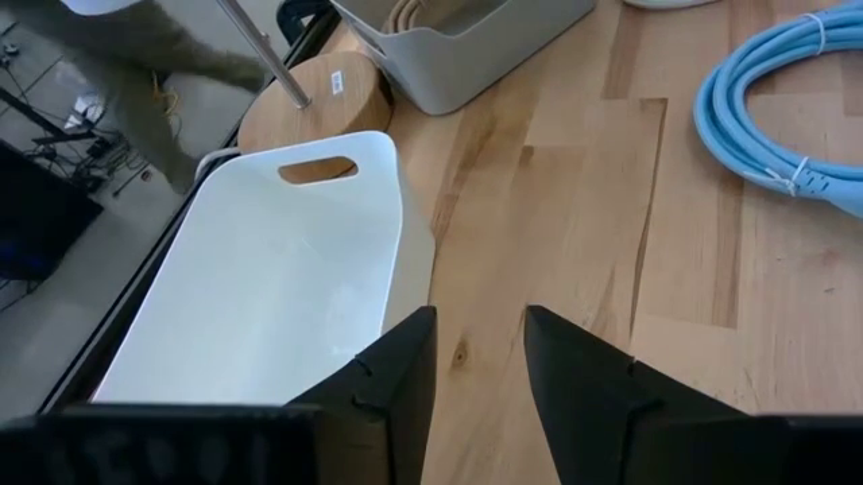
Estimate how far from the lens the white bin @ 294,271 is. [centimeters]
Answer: 31.7
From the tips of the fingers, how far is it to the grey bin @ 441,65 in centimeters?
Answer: 26.2
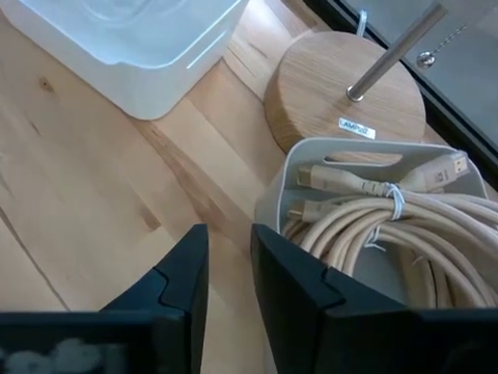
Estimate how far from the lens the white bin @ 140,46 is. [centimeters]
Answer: 30.9
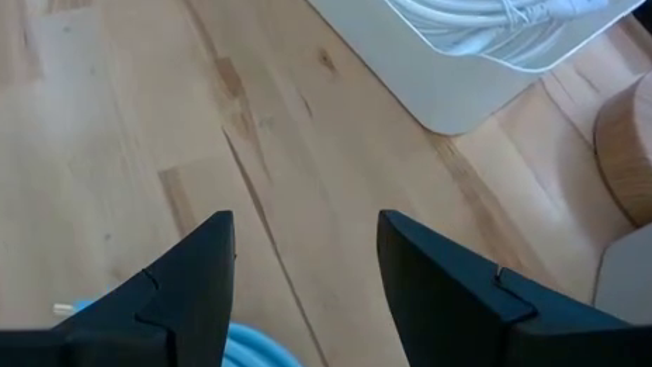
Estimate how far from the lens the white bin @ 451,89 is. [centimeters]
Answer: 25.7
